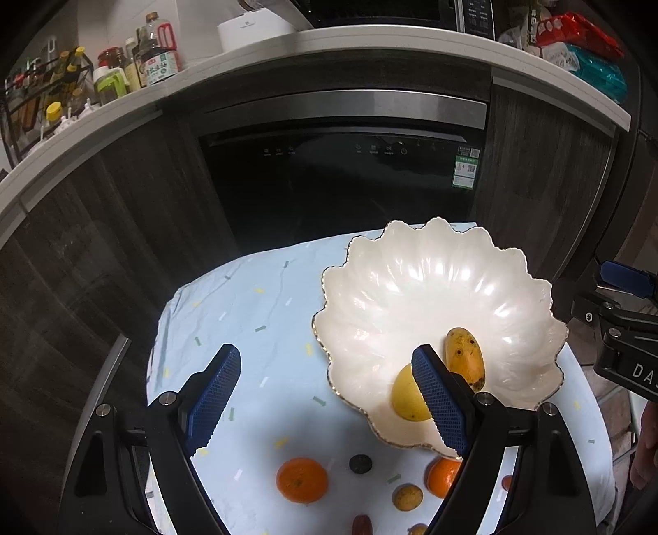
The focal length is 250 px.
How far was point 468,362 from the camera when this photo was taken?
0.199 meters

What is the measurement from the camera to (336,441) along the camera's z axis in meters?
0.213

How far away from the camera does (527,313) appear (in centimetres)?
23.7

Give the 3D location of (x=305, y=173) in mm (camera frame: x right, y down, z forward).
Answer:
(-42, -216, 482)

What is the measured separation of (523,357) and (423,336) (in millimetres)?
130

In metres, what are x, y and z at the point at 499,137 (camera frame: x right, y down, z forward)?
(0.300, -0.247, 0.311)

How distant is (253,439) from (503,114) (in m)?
0.581

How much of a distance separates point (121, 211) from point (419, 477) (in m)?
0.601

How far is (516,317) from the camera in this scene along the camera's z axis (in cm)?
24.9

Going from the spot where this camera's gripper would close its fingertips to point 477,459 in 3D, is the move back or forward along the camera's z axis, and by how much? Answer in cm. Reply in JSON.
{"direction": "back", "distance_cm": 8.5}

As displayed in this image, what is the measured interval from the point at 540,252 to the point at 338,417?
0.578m

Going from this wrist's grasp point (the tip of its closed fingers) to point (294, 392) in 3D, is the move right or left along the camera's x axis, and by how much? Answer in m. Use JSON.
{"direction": "left", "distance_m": 0.033}

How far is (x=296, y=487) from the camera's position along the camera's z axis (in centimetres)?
15.8

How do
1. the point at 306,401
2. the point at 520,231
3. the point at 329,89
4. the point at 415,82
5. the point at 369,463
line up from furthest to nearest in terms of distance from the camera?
the point at 520,231
the point at 329,89
the point at 415,82
the point at 306,401
the point at 369,463

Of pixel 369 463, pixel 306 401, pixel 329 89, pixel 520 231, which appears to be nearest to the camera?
pixel 369 463

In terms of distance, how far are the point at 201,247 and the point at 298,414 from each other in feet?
1.733

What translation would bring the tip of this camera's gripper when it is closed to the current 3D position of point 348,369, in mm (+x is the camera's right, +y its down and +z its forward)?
(22, 50, 98)

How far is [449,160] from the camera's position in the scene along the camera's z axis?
380 mm

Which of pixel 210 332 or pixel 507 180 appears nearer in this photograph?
pixel 210 332

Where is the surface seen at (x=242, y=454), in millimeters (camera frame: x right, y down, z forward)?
(-86, 180, 205)

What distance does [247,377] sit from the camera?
265 millimetres

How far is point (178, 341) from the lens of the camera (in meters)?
0.298

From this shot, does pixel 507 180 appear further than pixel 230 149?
No

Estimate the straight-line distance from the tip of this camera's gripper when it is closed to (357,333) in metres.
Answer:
0.147

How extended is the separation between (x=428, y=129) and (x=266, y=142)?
309 millimetres

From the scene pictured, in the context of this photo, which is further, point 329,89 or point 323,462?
point 329,89

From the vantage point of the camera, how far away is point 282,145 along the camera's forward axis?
0.442 meters
